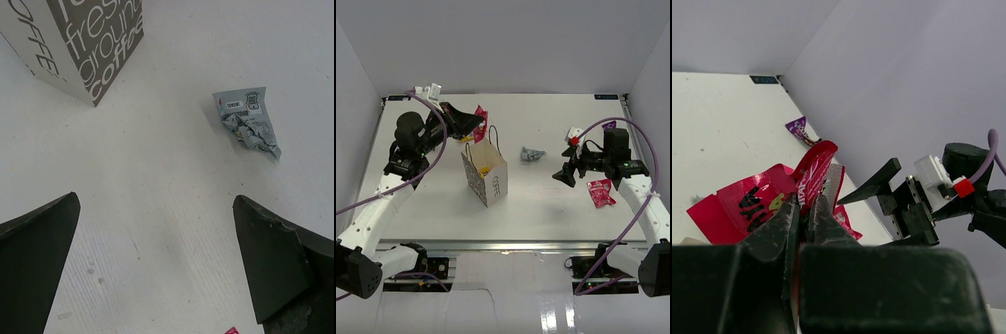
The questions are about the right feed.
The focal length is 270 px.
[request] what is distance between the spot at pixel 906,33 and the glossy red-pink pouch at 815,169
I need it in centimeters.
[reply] The distance is about 71.2 centimeters.
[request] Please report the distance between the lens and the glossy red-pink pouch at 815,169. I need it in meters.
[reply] Around 0.139 meters.
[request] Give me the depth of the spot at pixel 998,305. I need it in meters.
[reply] It's about 0.798 meters away.
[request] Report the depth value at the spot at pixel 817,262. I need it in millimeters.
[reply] Around 32 millimeters.
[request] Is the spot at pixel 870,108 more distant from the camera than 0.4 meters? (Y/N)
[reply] Y
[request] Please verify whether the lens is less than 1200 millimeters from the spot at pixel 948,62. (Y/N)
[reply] Y
